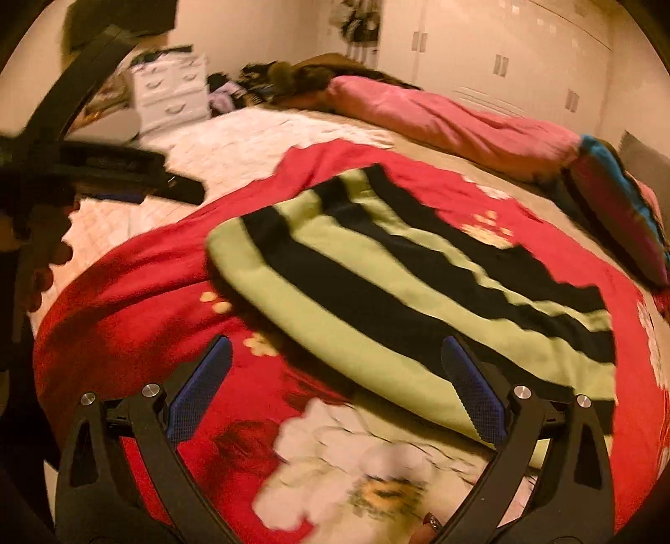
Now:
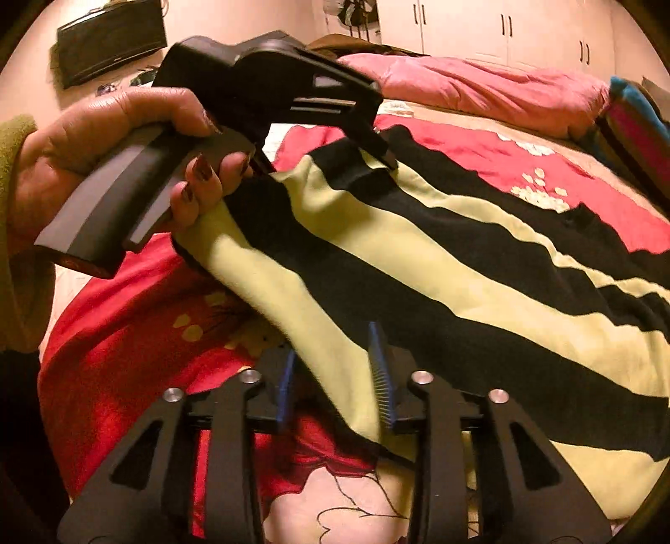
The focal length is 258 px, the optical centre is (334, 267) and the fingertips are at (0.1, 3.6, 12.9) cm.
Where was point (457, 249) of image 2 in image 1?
[409, 264]
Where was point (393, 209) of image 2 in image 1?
[366, 232]
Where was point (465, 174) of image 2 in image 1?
[425, 211]
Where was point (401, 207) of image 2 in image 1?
[372, 232]
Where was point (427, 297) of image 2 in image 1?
[386, 292]
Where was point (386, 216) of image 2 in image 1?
[361, 237]
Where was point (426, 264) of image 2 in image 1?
[387, 272]
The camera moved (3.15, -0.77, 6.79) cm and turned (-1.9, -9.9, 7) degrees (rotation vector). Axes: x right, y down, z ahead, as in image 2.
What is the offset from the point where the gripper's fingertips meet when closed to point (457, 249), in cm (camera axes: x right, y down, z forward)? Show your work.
In image 1: (409, 264)
Lens distortion: small
With the camera's turn undone = (409, 264) rotated by (1.9, 9.9, -7) degrees = (459, 242)
Shift in y = 242 − 249 = -7 px, too small to triangulate
Estimated depth ≈ 14.8 cm
Right of the camera ≈ 7.6 cm
Down from the camera ≈ -1.1 cm
Offset = (right, down, depth) − fingertips = (7.6, -1.1, 14.8) − (0.1, 3.6, 12.9) = (7.5, -4.7, 1.9) cm
Between the fingers? no
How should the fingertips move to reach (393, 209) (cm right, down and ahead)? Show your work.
In image 1: (366, 232)
Lens distortion: too large to triangulate
Estimated depth ≈ 17.6 cm
Right of the camera ≈ 4.2 cm
Down from the camera ≈ -4.1 cm
Offset = (right, down, depth) − fingertips = (4.2, -4.1, 17.6) − (0.1, 3.6, 12.9) = (4.1, -7.7, 4.7) cm
Between the fingers? no
